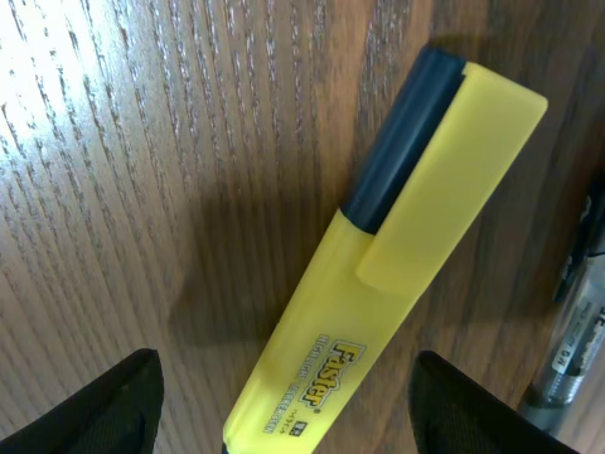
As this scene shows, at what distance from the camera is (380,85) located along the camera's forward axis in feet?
0.257

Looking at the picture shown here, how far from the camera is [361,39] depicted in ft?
0.242

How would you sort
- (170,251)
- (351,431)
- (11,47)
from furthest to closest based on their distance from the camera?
1. (351,431)
2. (170,251)
3. (11,47)

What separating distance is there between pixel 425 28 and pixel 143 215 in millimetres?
66

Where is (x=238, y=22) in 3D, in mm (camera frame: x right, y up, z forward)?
(-11, 35, 70)

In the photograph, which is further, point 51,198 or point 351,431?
point 351,431

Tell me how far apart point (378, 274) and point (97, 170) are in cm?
6.0

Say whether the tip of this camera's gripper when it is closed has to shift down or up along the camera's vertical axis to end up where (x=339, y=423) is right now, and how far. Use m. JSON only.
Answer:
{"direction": "down", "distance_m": 0.028}

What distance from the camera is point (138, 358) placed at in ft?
0.281

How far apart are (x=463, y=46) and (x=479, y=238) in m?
0.044

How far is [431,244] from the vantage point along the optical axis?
80mm

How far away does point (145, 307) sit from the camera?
0.098 m

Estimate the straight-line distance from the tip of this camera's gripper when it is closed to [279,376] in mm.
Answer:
1

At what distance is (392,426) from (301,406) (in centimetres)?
4.9

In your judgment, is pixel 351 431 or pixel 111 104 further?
pixel 351 431

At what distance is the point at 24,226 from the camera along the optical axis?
83 mm

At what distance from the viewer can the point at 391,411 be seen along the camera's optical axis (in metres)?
0.130

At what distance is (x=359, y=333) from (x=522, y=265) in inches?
1.86

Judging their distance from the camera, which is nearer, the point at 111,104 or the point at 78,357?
the point at 111,104

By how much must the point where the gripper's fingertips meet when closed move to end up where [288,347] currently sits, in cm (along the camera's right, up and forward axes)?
(0.2, 0.7, -0.3)

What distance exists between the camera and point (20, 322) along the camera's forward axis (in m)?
0.096

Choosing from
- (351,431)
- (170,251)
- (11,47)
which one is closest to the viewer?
(11,47)

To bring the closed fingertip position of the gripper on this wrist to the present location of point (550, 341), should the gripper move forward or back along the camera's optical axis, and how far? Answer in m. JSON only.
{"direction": "forward", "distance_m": 0.023}

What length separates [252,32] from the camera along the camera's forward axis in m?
0.071

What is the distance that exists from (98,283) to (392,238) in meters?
0.067

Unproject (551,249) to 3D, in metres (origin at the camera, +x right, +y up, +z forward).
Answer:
(0.061, -0.005, 0.103)

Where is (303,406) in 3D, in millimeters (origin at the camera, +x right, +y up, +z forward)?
(0, -44, 101)
